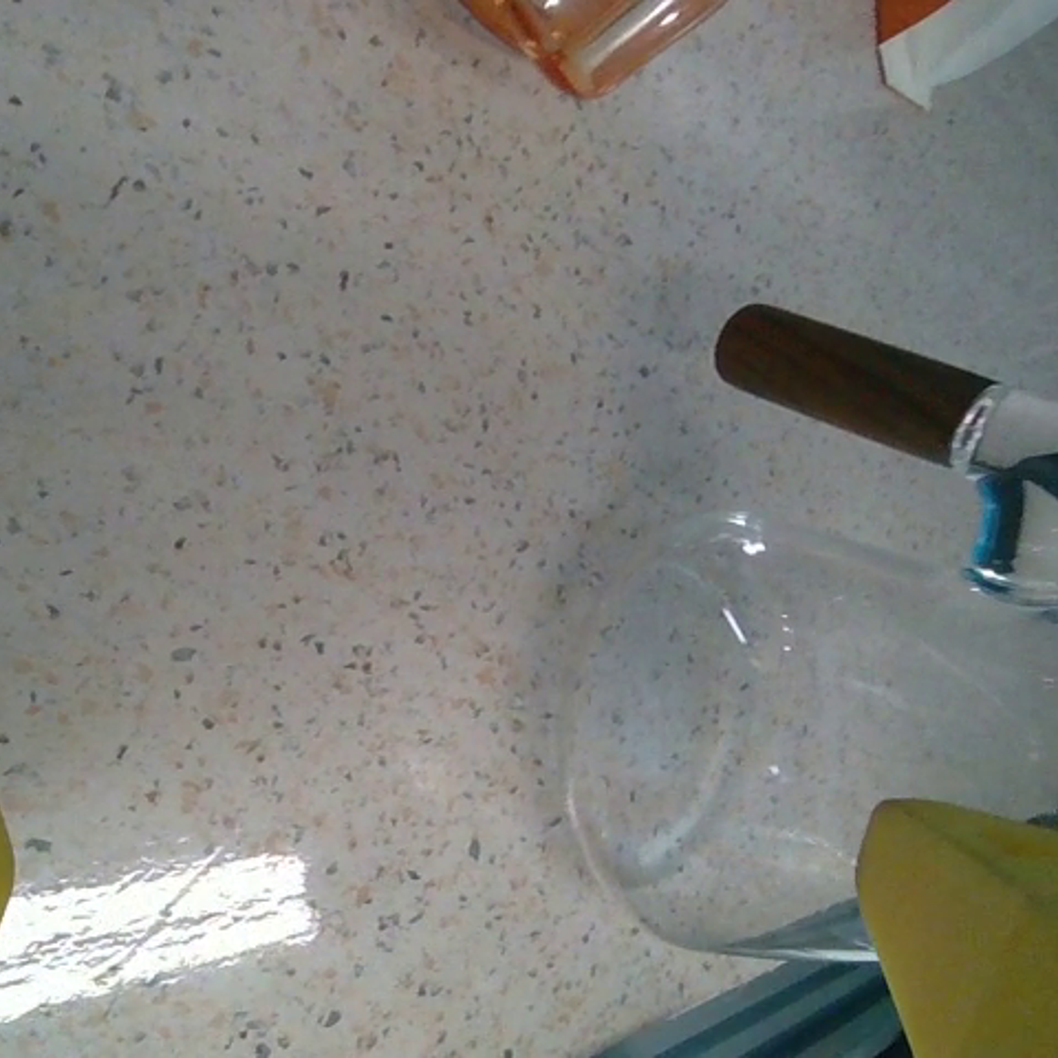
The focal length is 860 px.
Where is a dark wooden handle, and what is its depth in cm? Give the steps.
Position in the image: (856, 384)
Endpoints: (718, 336), (960, 420)
Size in pixels = √((960 − 718)² + (420 − 336)²) = 256 px
Physical size ≈ 6.0 cm
Depth = focal length × physical size ÷ size in pixels = 860 × 6.0 ÷ 256 = 20.2 cm
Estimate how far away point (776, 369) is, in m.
0.205
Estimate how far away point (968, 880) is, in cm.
7.5
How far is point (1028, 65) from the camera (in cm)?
47.5
